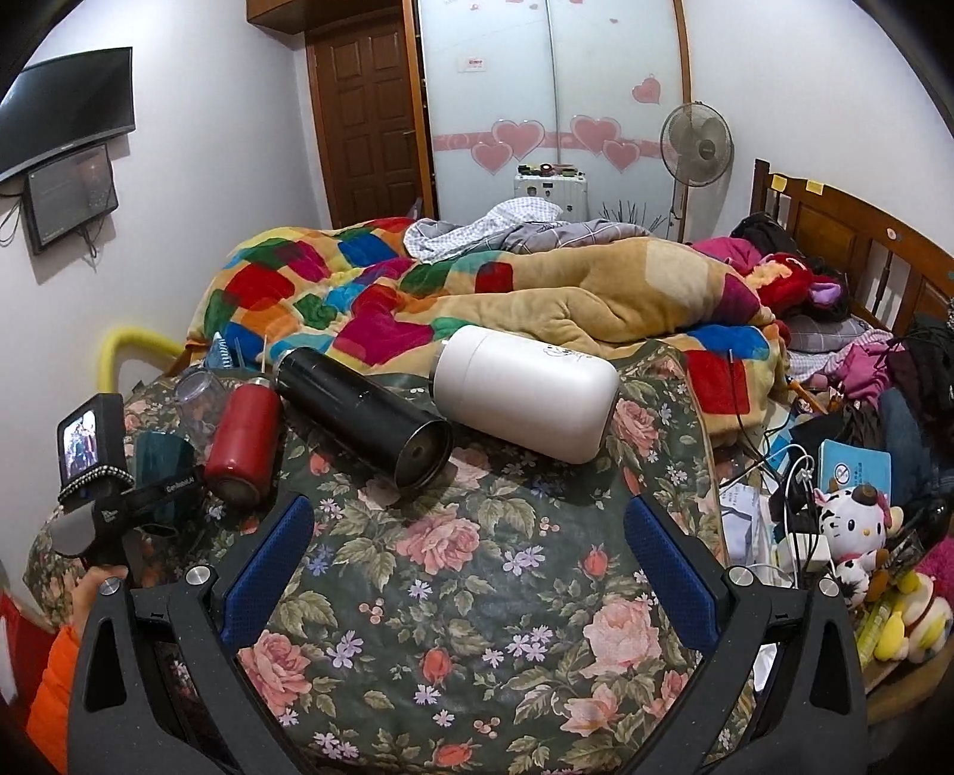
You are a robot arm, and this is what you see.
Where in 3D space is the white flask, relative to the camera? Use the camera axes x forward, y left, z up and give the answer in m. (0.249, -0.052, -0.001)
